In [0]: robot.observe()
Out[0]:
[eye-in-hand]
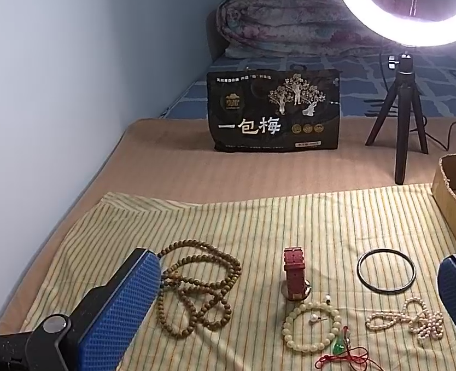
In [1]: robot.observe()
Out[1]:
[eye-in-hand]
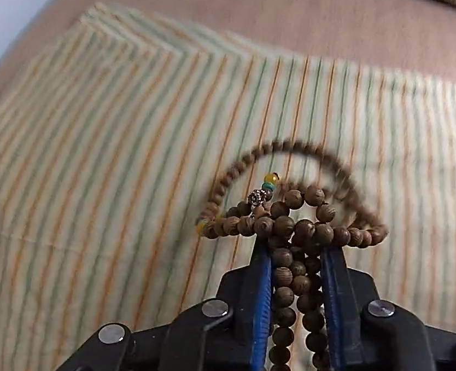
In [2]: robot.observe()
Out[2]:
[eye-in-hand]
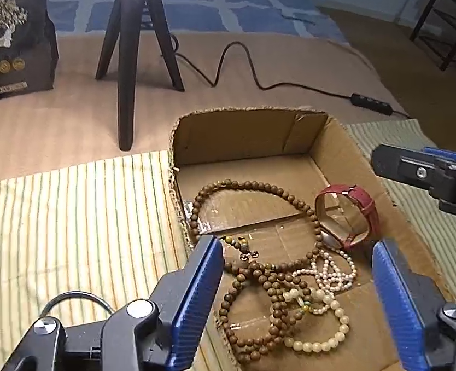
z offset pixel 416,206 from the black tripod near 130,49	51 millimeters
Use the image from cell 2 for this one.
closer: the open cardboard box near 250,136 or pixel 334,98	the open cardboard box near 250,136
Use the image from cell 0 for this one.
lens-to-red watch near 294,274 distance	321 millimeters
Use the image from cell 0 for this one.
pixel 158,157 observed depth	636 millimeters
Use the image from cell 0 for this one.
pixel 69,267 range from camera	411 millimeters
